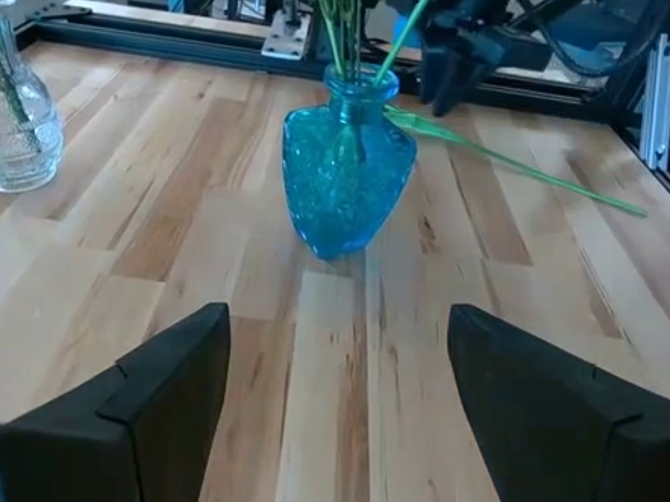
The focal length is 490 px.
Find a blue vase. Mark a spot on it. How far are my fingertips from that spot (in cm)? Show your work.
Where the fingertips would meet: pixel (345, 330), depth ~ 11.0 cm
Blue vase: pixel (349, 150), depth ~ 30.1 cm
Ahead = object depth - fingertip depth = 30.1 - 11.0 = 19.1 cm
Right of the fingertips ~ 2.0 cm
Down from the fingertips ~ -7.6 cm
Straight-line distance = sqrt(ahead**2 + right**2 + down**2) = sqrt(19.1**2 + 2.0**2 + (-7.6)**2) = 20.7 cm
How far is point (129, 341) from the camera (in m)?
0.28
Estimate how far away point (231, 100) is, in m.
0.54
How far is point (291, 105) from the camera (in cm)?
54.8
